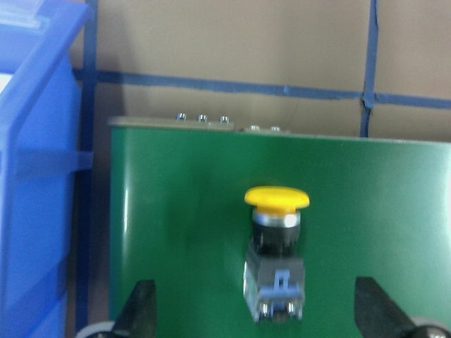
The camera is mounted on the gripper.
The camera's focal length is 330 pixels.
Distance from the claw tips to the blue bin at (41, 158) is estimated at 12.7 centimetres.
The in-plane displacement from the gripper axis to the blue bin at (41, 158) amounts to 11.0 centimetres left and 6.2 centimetres up.
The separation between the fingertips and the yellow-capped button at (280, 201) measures 6.4 centimetres.
